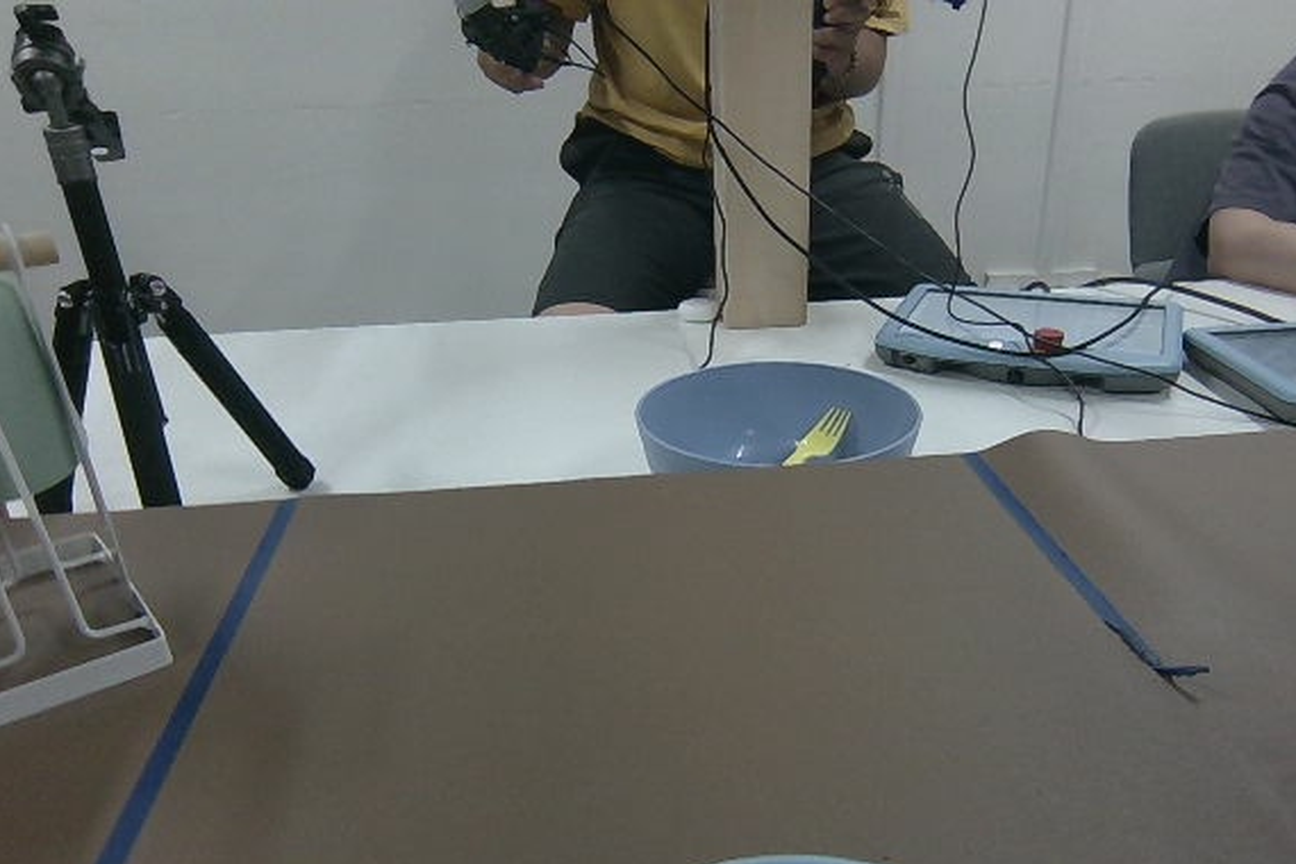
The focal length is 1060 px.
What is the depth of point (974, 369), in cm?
103.6
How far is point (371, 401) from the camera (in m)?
1.01
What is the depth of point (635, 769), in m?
0.40
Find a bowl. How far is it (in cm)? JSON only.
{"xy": [726, 414], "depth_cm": 79.1}
